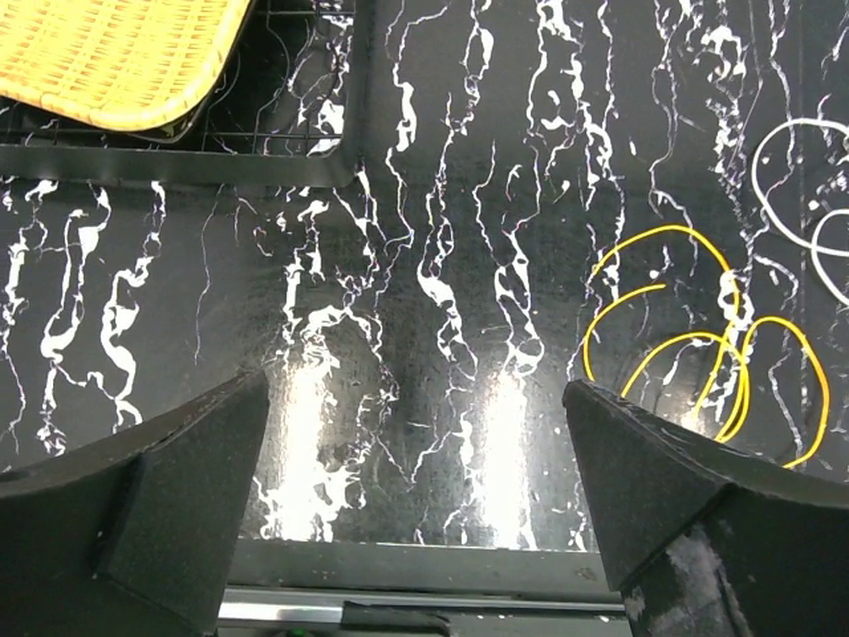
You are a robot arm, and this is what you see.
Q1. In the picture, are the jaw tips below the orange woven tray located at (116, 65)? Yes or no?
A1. Yes

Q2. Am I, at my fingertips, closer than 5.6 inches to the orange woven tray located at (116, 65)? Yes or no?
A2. No

